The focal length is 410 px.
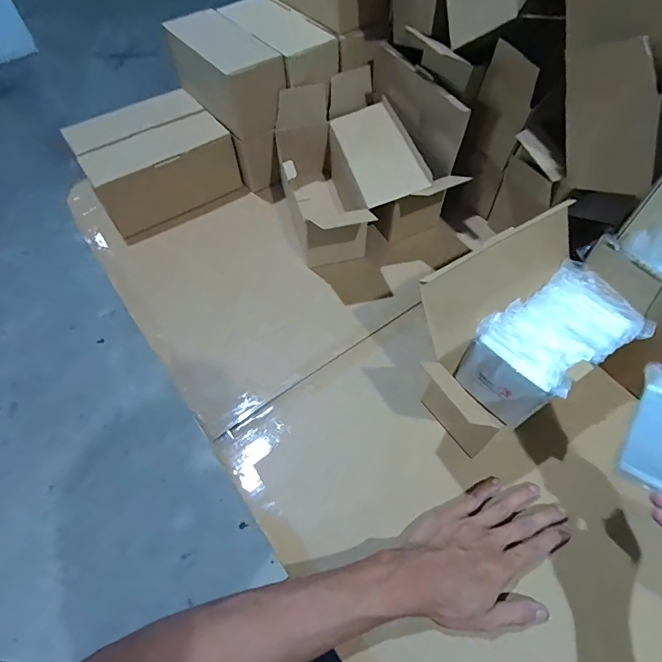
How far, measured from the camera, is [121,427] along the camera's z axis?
1.303 meters

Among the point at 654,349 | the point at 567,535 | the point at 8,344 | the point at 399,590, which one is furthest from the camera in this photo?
the point at 8,344

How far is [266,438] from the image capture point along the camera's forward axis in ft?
1.555

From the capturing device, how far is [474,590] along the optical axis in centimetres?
35.6

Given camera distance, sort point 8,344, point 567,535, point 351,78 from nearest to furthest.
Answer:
1. point 567,535
2. point 351,78
3. point 8,344

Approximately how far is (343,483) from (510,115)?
51.9 cm

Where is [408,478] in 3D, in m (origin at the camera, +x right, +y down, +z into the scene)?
(0.085, 0.163, 0.447)

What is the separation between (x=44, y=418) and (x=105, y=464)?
0.286 meters

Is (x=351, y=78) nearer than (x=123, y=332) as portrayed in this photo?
Yes

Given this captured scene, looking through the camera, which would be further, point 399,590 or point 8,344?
point 8,344

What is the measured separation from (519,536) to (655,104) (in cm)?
41.2

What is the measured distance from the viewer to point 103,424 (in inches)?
51.48

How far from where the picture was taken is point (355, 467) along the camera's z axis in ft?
1.480

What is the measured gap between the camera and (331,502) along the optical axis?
43.5cm

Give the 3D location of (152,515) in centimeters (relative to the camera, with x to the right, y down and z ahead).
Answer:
(-50.0, 52.2, 114.8)

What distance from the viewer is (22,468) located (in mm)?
1211

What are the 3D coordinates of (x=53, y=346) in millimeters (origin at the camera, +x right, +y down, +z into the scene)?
(-981, 56, 1461)

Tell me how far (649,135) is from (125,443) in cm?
139.0

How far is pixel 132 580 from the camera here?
1.104 metres

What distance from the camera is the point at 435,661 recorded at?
367 millimetres

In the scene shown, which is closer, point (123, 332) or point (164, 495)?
point (164, 495)

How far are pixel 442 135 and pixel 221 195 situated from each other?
37.1 centimetres

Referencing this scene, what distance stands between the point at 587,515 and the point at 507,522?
3.82 inches
